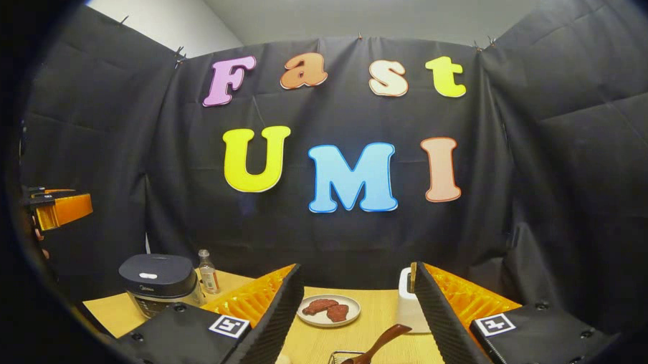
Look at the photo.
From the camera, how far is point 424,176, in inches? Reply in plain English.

The distance from the camera to point 424,176 is 36.1 in.

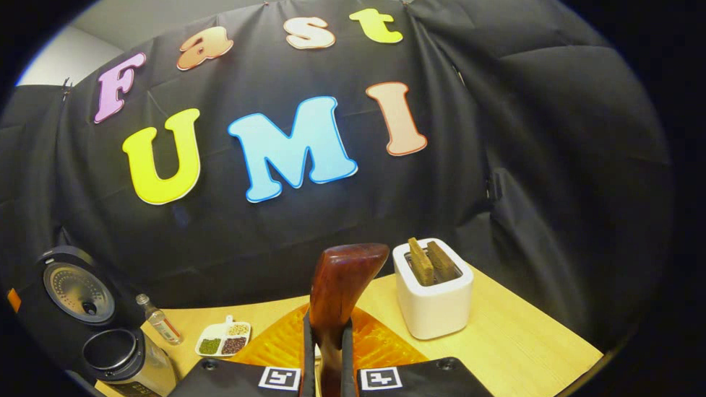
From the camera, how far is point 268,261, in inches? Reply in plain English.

The distance from the camera to point 268,261 is 28.1 in.

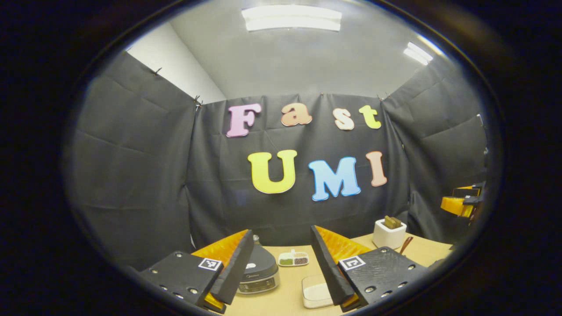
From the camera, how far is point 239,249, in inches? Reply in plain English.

The distance from the camera to point 239,249 is 3.8 in.

